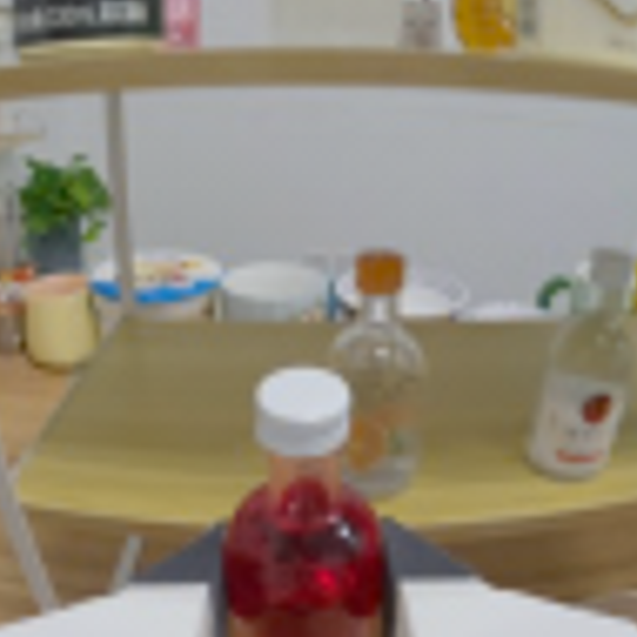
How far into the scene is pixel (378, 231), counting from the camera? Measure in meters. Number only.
2.071
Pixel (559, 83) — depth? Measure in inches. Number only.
5.9
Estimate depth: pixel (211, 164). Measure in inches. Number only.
77.1
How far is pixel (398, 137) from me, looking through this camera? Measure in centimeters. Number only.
193.4
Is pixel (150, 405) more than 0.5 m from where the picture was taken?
No.
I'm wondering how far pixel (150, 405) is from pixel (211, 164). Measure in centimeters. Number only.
178.6
